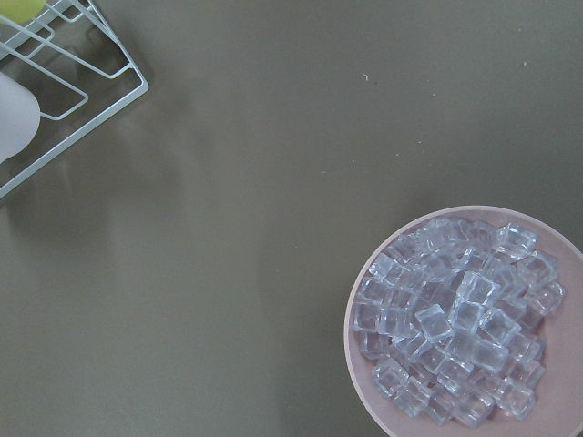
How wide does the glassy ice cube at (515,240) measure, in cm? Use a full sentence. The breadth of the glassy ice cube at (515,240) is about 3.1 cm.
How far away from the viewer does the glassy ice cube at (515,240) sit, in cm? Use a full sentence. Looking through the camera, the glassy ice cube at (515,240) is about 33.8 cm away.
